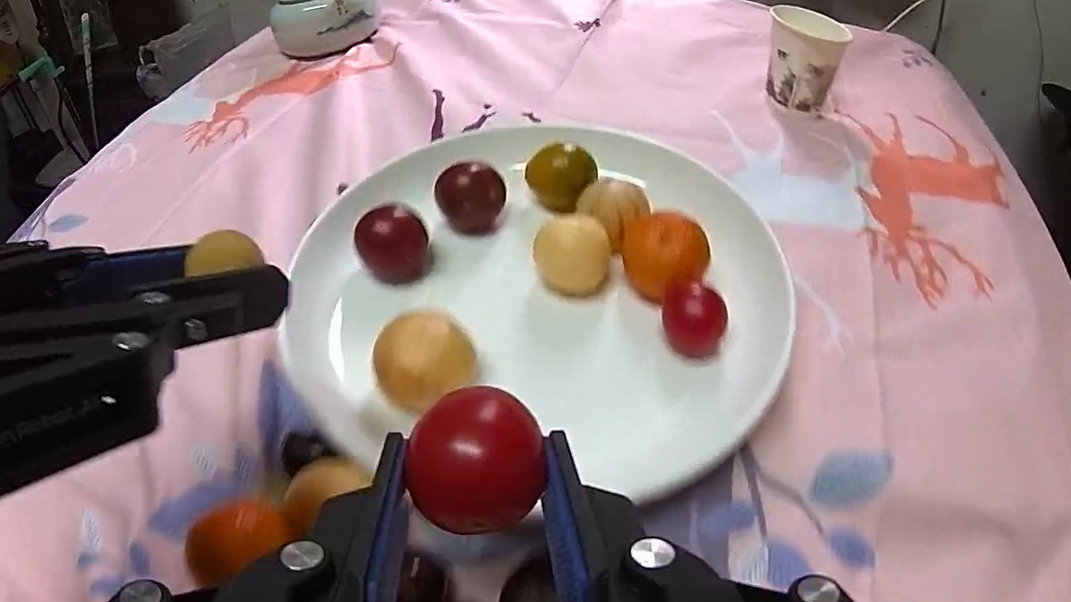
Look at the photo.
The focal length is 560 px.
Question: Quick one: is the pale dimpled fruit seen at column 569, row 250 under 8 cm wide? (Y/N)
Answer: Y

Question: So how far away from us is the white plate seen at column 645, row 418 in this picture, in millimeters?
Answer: Maybe 233 mm.

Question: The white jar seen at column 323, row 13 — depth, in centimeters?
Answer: The camera is 54.5 cm from the white jar seen at column 323, row 13.

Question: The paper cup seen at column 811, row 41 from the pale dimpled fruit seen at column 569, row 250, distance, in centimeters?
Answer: Approximately 28.0 cm.

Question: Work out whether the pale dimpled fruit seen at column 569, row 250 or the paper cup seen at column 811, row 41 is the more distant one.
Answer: It would be the paper cup.

